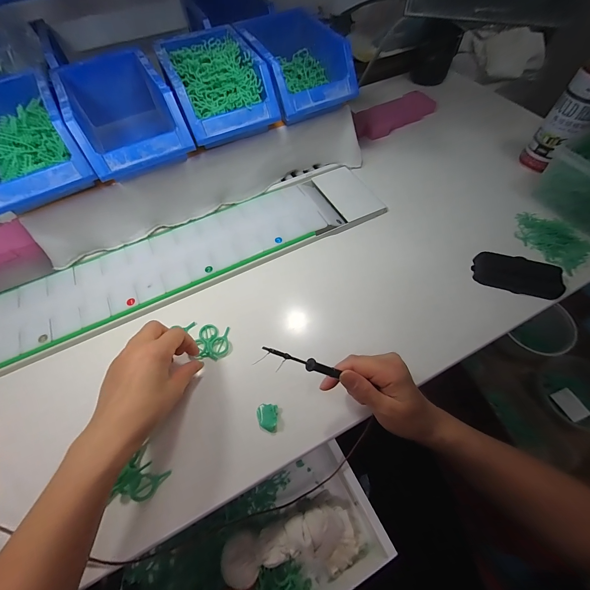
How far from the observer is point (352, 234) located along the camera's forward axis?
2.168ft

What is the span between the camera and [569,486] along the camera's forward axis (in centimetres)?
27.1

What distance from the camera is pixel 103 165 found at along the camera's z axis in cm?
34.5

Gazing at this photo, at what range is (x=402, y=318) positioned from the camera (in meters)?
0.661

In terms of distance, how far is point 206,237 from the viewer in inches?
17.87

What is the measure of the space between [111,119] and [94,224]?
169 mm

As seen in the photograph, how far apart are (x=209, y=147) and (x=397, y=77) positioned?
1.944 ft

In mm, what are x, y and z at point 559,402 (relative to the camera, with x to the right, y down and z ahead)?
(497, 202, 538)

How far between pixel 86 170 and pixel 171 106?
0.426 feet

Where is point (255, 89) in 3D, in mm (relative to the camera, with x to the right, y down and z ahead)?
(-54, -283, 394)

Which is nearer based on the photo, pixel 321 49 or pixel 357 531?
pixel 357 531

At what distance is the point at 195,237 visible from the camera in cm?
45.6

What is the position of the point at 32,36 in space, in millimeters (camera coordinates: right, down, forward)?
(-379, -372, 413)

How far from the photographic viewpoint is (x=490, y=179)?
1.698 ft

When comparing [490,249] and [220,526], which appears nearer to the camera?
[220,526]

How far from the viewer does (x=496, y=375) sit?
588 mm

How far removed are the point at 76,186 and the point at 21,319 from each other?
20.2 centimetres

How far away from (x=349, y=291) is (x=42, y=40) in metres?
0.681

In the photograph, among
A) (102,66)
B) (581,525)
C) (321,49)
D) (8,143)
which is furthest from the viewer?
(321,49)

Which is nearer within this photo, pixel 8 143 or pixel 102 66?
pixel 8 143

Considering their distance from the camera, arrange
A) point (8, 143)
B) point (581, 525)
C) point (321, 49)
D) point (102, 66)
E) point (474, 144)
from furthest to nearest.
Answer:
point (474, 144) → point (321, 49) → point (102, 66) → point (8, 143) → point (581, 525)

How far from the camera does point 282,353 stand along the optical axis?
244 millimetres

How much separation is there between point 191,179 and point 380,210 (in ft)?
1.023
